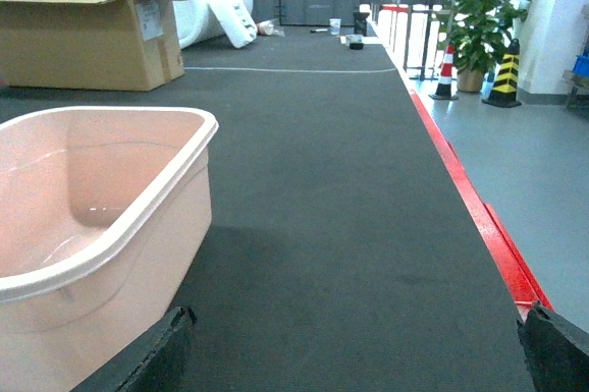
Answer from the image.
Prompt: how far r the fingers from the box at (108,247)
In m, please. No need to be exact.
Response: Approx. 0.20 meters.

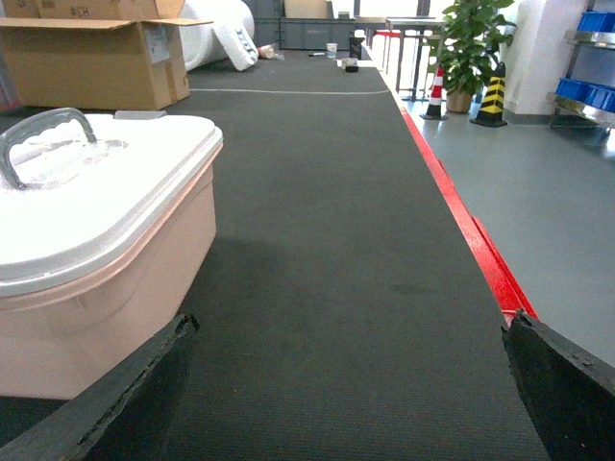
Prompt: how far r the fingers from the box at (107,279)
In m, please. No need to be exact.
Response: Approx. 0.20 meters.

